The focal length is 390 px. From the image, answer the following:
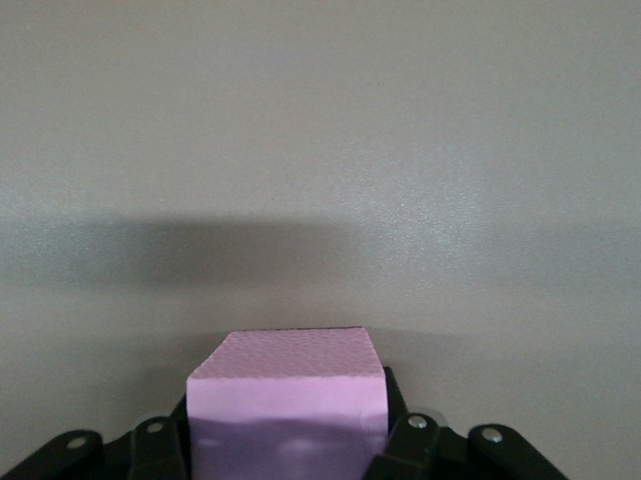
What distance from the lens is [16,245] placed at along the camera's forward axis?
17.0 cm

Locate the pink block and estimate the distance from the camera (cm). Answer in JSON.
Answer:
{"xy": [289, 400], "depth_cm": 11.4}

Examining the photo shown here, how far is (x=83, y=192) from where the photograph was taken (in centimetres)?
17.0

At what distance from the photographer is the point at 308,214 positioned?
6.79 inches

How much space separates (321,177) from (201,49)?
78 millimetres

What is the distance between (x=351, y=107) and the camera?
0.172 meters

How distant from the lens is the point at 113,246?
0.560 ft

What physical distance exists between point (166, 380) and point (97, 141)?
0.363 feet

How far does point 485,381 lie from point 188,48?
0.656ft

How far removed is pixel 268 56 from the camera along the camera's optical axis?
0.561ft

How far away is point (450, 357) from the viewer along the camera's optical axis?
17.4 cm

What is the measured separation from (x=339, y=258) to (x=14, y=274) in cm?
14.4

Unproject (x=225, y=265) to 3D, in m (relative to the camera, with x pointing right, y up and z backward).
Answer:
(-0.043, -0.011, -0.172)

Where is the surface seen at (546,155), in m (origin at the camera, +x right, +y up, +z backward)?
(0.101, 0.039, -0.174)

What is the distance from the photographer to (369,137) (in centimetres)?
17.2
